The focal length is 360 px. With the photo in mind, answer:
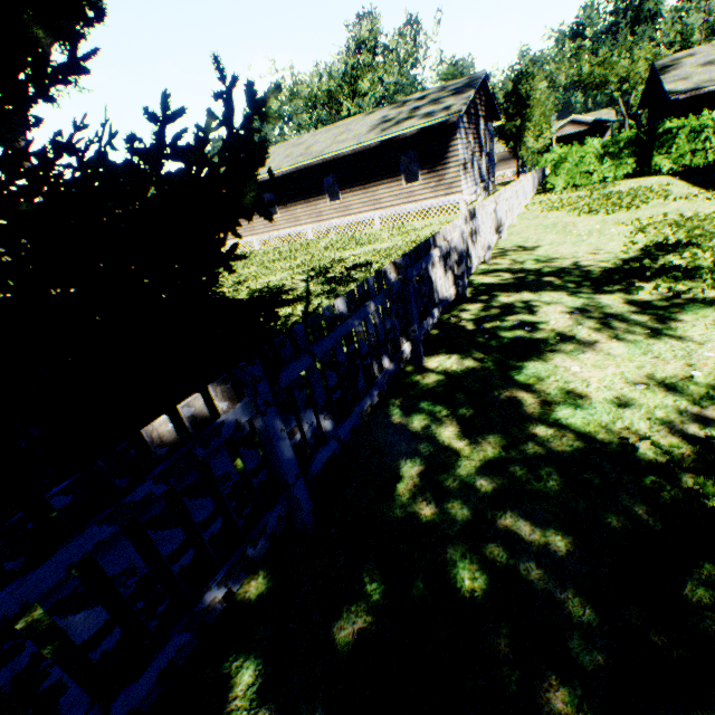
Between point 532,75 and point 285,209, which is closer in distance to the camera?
point 285,209

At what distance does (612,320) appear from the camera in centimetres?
473

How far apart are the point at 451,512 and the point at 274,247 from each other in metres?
23.4

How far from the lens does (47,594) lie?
140cm

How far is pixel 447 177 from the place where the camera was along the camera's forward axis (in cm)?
1834

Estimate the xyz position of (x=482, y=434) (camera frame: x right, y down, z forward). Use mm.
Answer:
(1155, 710, 3314)

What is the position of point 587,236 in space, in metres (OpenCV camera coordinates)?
(5.74, -3.03, 8.94)

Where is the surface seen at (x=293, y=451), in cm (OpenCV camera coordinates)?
(-45, 66, 251)

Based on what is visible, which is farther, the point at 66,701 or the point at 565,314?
the point at 565,314

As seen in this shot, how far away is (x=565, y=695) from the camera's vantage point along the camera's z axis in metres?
1.63

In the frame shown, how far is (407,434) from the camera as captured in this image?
3551 millimetres

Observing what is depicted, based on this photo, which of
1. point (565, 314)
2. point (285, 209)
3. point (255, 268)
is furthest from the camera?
point (285, 209)

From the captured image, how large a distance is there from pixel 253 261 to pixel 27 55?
17.7 m

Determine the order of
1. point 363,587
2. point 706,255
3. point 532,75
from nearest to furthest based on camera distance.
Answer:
point 363,587 < point 706,255 < point 532,75

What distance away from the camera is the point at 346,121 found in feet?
78.3

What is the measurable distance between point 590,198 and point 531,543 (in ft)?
51.3

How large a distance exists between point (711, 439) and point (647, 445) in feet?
1.38

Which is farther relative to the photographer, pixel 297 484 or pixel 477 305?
pixel 477 305

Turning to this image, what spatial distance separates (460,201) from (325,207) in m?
8.32

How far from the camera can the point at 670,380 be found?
3.41m

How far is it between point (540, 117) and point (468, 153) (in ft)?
41.4

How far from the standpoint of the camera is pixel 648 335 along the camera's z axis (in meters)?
4.20

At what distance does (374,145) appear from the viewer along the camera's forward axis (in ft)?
63.2
